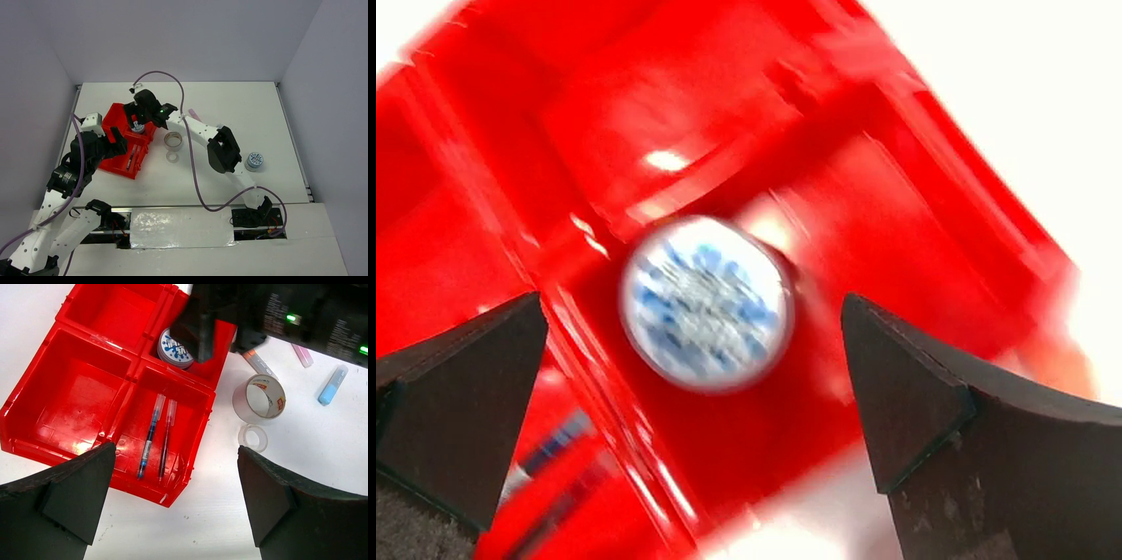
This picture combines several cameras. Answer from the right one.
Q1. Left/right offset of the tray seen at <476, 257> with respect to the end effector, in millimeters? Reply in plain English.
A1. Roughly 127 millimeters to the left.

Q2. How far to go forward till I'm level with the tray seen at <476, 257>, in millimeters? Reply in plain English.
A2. About 97 millimeters, forward only.

